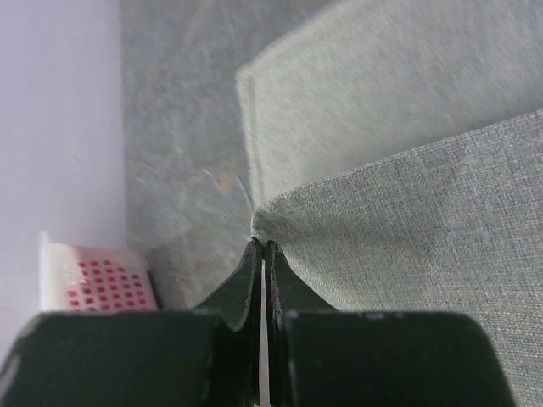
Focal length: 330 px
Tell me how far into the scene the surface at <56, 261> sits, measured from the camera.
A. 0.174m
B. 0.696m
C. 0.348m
C. 0.348m
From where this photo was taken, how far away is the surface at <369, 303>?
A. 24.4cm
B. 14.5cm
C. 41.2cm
B. 14.5cm
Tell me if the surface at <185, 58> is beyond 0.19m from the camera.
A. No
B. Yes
B. Yes
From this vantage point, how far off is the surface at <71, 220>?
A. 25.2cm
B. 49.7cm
B. 49.7cm
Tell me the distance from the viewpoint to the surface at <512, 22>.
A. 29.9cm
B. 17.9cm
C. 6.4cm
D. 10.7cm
D. 10.7cm
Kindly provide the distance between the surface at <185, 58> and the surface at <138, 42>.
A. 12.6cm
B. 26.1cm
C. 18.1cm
A. 12.6cm
